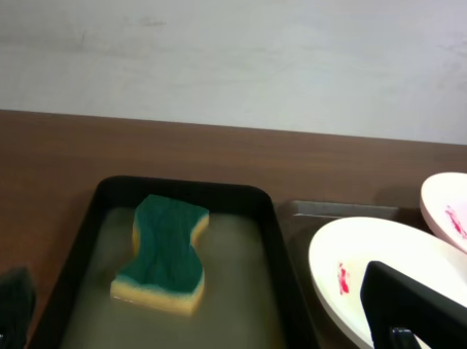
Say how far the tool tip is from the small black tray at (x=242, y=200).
11.4 in
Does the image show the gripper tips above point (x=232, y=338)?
yes
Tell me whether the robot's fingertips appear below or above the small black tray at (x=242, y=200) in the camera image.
below
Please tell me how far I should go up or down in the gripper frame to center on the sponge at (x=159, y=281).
down by 4.9 in
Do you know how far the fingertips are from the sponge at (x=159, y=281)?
7.0 in
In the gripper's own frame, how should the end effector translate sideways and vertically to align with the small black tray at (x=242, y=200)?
right by 1.9 in; down by 5.2 in
